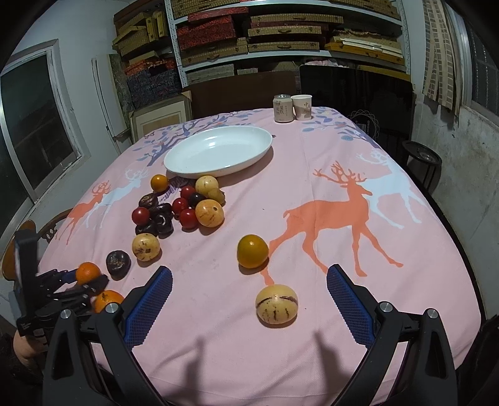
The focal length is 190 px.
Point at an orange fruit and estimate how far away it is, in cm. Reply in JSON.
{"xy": [252, 248], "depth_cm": 20.7}
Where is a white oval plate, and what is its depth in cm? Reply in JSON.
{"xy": [219, 151], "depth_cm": 46.1}
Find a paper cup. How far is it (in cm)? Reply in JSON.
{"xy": [302, 102], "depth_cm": 53.9}
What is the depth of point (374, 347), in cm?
4.3
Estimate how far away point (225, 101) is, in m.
1.324
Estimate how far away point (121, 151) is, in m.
1.419
